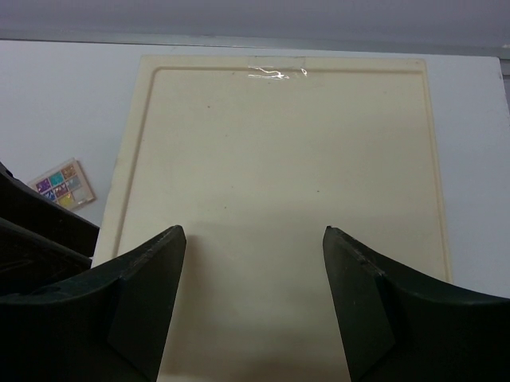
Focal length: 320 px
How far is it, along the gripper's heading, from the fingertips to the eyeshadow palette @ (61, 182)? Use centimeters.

Roughly 20.6 cm

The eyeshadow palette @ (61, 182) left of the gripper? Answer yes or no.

Yes

